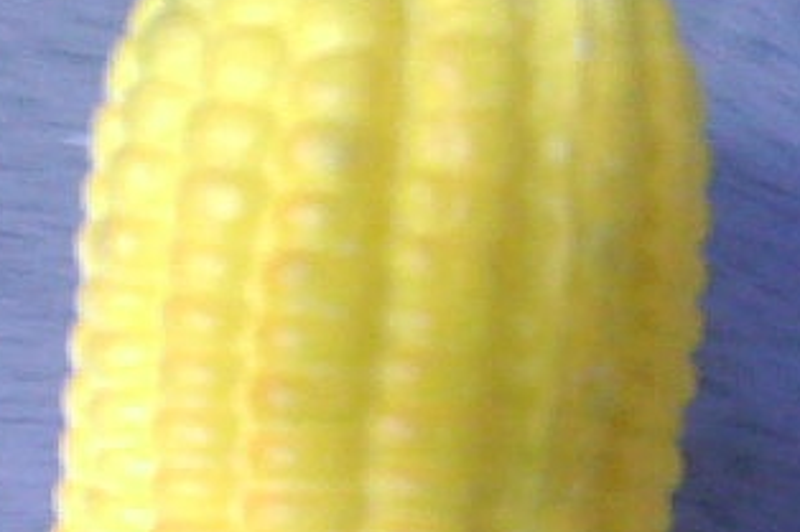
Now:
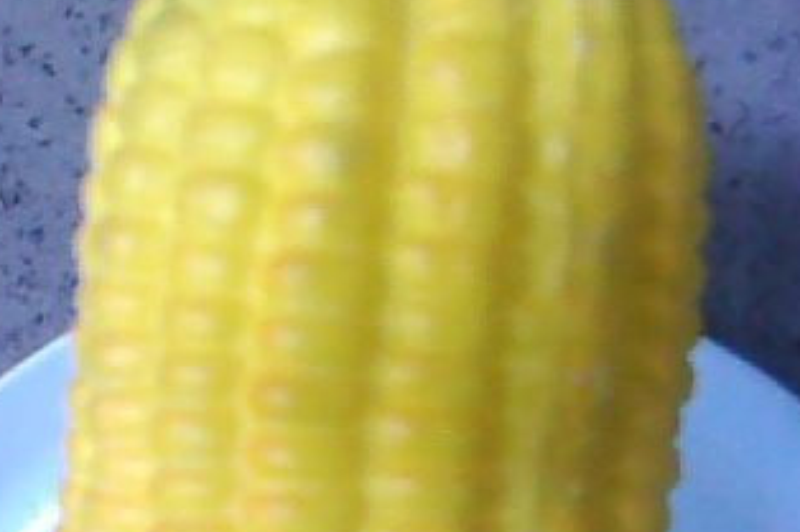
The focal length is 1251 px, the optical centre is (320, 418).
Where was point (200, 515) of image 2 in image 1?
moved
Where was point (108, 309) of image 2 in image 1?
moved
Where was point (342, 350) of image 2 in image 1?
moved
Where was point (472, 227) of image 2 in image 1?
moved
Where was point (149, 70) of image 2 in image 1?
moved
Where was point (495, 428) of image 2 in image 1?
moved
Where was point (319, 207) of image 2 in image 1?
moved
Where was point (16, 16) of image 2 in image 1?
out of view
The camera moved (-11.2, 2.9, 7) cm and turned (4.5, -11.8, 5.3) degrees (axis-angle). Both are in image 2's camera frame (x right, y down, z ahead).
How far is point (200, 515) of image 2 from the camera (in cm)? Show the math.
Match in image 1: it moved, so can't triangulate
Depth ≈ 8.6 cm
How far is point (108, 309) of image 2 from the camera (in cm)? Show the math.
Match in image 1: it moved, so can't triangulate
Depth ≈ 9.2 cm
